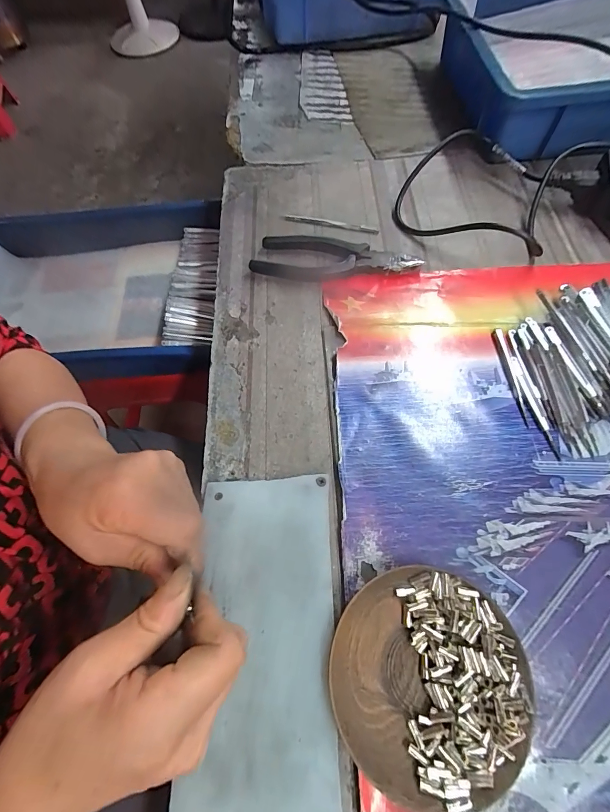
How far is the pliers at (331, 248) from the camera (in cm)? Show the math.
Edge pixels: (249, 261), (424, 261)
Physical span across the line of sight ≈ 17.7 cm
Apparent span = 424 - 249 = 175 px
Focal length ≈ 360 px
Distance = focal length × physical span / apparent span = 360 × 17.7 / 175 = 36.4 cm
